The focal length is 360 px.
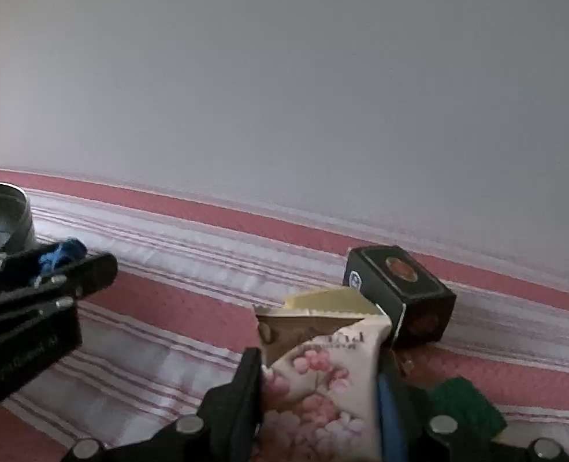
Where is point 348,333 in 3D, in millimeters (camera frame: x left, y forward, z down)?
(-21, 112, 34)

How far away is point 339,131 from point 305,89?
6.6 cm

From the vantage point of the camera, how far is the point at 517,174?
1.293 ft

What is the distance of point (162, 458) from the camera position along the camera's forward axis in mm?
61

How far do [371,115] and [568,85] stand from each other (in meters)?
0.274

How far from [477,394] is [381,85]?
0.340m

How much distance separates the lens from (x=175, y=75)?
1.379ft

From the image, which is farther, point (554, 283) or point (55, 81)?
point (55, 81)

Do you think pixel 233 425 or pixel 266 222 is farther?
pixel 266 222

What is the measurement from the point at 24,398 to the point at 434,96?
1.604 ft

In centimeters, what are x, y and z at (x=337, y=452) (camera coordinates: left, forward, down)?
(-1.4, 8.3, 6.0)

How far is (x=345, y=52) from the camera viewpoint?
1.230 ft

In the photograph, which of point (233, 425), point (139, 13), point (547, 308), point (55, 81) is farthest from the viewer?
point (55, 81)

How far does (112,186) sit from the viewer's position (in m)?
0.489

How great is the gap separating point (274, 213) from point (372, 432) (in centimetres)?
38.1

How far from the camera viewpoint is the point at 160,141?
468mm

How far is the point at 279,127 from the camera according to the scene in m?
0.431

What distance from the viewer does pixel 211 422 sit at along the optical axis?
0.247 ft

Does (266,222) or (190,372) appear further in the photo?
(266,222)

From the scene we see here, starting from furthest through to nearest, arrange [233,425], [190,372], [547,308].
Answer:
[547,308], [190,372], [233,425]

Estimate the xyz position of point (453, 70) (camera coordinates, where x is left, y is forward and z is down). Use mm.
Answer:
(-193, 357, -195)

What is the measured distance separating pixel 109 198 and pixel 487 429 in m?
0.491

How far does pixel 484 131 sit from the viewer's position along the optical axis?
1.250 ft
